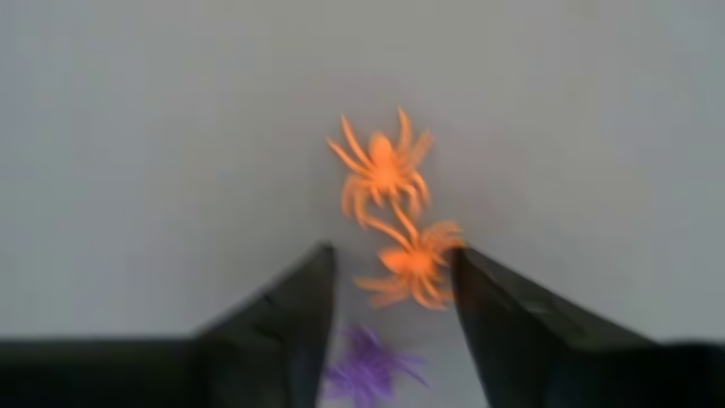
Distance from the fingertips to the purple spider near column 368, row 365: 3 cm.
